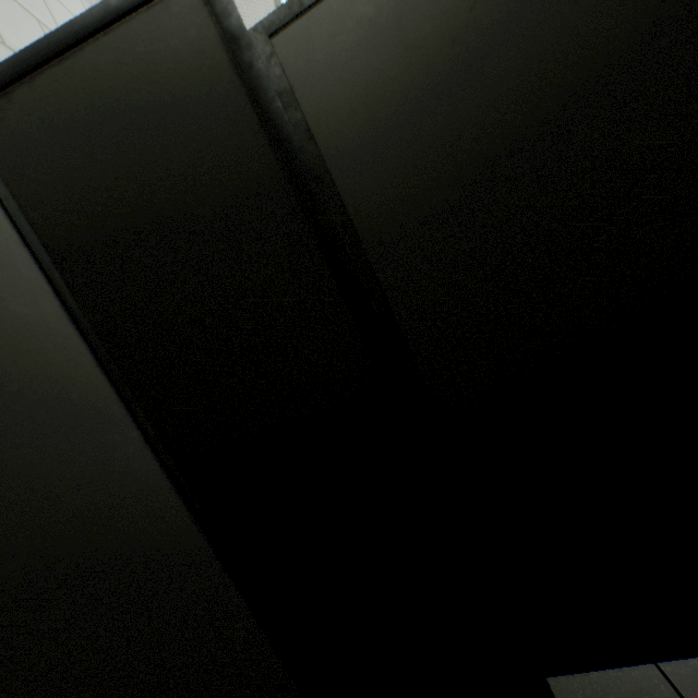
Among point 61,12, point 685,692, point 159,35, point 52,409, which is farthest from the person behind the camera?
point 61,12

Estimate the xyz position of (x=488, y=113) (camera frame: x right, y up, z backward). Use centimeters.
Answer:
(27, 45, -67)

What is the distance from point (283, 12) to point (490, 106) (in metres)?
0.45

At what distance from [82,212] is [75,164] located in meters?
0.08

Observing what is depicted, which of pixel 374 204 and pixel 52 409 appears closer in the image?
pixel 52 409

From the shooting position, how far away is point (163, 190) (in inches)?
24.2

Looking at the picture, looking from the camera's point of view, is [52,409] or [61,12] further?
[61,12]

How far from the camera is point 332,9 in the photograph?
67 cm

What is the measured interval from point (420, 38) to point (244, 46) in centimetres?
33

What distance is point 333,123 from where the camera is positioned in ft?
2.37

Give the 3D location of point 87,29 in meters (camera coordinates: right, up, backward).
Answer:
(-0.42, 0.52, -0.56)

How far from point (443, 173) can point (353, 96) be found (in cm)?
24

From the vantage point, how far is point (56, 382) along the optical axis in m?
0.54

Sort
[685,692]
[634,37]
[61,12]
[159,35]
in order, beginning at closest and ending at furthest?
[159,35] → [634,37] → [685,692] → [61,12]

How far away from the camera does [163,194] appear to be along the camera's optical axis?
62 cm

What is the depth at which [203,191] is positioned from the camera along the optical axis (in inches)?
24.2

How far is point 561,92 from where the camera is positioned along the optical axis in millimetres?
646

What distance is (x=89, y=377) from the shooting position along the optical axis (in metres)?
0.61

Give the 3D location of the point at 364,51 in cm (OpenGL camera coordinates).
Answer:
(3, 58, -68)

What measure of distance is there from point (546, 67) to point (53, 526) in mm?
1072

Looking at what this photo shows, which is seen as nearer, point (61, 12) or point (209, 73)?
point (209, 73)

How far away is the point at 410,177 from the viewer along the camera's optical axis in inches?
28.5

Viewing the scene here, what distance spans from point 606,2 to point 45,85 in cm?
97
